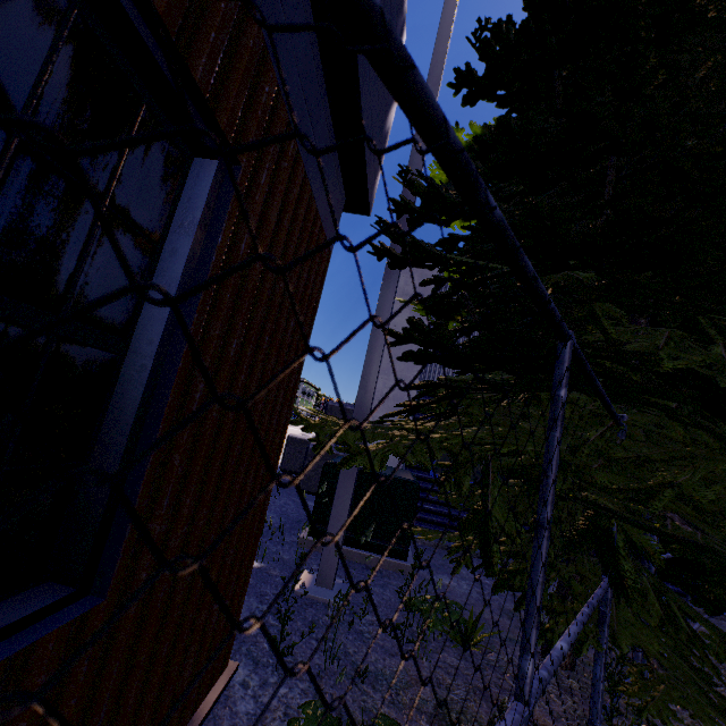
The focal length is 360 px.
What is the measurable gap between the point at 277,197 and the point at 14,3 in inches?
40.6

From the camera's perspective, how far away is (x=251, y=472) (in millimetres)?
2078

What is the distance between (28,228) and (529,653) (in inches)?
63.6

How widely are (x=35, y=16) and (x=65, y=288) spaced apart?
0.56 m

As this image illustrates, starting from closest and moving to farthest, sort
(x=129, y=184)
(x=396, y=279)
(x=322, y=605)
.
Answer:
(x=129, y=184) → (x=322, y=605) → (x=396, y=279)

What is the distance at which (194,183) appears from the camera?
1276mm

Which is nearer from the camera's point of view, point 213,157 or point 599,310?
point 213,157

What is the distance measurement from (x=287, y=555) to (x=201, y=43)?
4575 millimetres

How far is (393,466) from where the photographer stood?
20.6ft

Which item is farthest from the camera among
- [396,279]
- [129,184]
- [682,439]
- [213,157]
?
[396,279]

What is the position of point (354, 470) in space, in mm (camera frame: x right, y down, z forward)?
(-88, 1110, 3758)

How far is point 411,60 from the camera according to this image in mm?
412

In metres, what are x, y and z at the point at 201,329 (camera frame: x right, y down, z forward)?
(-0.58, -0.12, 1.29)

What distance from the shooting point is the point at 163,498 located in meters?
1.27

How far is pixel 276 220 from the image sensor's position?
1.73 metres

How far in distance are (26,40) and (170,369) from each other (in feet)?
2.70

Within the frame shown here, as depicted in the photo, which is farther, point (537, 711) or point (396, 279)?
point (396, 279)

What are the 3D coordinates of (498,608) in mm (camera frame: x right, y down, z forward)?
(1532, 2775, 4102)

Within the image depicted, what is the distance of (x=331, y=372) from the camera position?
13.2 inches

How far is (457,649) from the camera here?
3.11 m

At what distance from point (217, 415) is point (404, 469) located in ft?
17.0

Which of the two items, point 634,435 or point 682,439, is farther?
point 634,435

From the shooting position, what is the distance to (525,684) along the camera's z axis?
0.96m
